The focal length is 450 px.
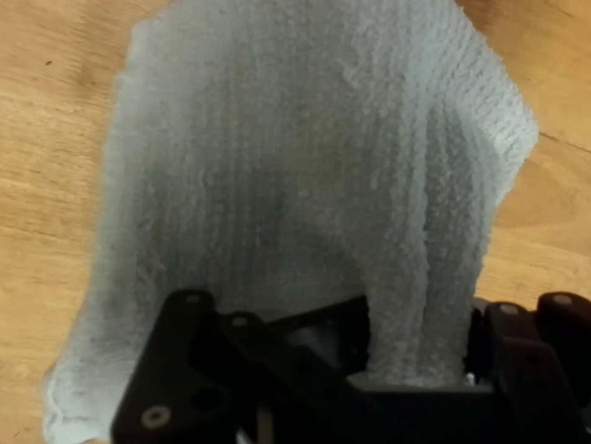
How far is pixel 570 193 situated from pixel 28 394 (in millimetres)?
408

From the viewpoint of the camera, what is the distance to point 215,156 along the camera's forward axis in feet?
0.508

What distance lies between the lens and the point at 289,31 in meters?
0.151

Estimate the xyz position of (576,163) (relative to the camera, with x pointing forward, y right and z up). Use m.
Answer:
(0.342, 0.211, 0.044)

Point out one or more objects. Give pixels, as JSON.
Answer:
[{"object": "towel", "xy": [274, 154]}]

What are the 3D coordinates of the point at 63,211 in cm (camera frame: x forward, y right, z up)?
(26.3, -13.6, 0.6)

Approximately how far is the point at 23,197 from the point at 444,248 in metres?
0.236

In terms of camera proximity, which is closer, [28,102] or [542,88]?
[28,102]

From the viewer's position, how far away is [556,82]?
1.051 ft

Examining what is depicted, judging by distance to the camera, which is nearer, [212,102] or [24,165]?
[212,102]

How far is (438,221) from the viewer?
0.424ft

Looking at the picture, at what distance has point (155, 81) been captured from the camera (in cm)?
15.4

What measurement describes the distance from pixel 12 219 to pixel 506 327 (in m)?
0.260

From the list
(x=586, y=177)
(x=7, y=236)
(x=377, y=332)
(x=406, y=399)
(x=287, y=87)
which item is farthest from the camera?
(x=586, y=177)

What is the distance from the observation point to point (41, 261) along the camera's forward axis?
0.875ft

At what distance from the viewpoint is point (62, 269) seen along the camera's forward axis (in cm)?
27.1

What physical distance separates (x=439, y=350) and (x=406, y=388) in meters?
0.022

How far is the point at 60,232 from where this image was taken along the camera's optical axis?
0.870 ft
